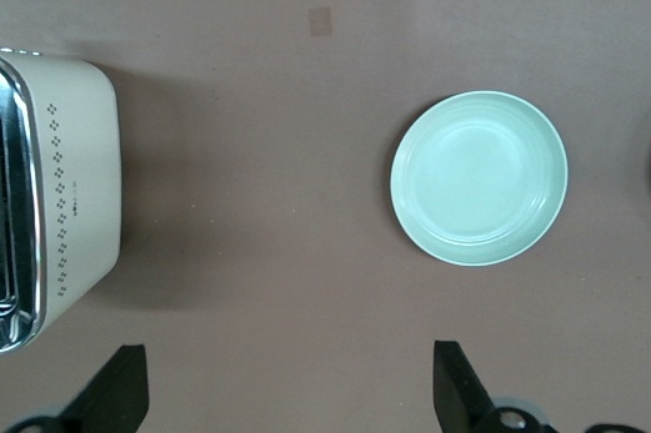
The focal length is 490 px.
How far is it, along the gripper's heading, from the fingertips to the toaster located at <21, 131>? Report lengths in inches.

about 8.0 in

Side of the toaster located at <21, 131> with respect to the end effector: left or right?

left

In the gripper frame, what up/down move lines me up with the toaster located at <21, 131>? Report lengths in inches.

up 2.9 in

